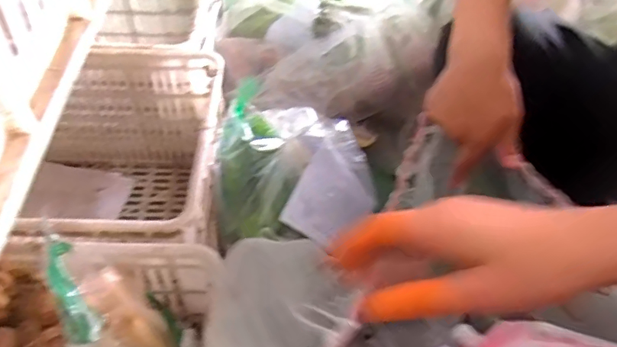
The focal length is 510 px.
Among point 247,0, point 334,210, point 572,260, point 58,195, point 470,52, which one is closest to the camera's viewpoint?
point 572,260

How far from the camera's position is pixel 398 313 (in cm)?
28.4

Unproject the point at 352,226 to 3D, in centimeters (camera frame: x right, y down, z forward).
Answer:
(6.2, 7.5, 73.4)

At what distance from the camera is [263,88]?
920mm

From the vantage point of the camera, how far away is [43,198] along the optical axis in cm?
92.9

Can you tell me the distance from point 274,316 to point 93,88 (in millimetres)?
563

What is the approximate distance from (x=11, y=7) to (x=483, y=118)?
0.497 m

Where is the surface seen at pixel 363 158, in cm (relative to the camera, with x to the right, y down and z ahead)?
(7.9, -2.2, 74.7)

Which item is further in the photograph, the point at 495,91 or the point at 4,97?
the point at 495,91

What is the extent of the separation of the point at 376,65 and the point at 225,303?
579 millimetres

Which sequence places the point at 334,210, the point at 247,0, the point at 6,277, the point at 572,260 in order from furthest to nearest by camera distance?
the point at 247,0, the point at 334,210, the point at 6,277, the point at 572,260

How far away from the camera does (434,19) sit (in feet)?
3.630

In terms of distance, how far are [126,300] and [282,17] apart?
2.220 feet

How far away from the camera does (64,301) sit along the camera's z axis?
44.3 centimetres

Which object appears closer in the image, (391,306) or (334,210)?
(391,306)

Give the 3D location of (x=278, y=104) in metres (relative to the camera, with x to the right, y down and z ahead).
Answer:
(-0.056, -0.126, 0.936)

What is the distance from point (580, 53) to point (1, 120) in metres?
0.695

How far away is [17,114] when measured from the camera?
177 millimetres

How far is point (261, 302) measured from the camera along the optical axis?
46.4 cm

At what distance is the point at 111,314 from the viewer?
1.584 ft

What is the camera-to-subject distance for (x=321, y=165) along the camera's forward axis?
720 mm

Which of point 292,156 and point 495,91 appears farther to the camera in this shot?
point 292,156

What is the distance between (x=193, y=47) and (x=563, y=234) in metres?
0.718
